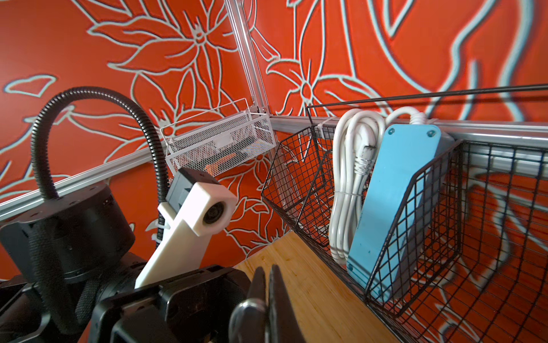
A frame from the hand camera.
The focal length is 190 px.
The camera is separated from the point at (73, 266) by 165 millimeters.
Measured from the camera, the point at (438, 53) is 196 millimeters away.
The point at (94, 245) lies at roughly 172 millimeters from the camera.
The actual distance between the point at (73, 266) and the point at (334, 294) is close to 508 millimeters.
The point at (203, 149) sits 432 millimeters from the camera.
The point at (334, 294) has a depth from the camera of 480 millimeters.
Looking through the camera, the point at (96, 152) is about 477 millimeters away.
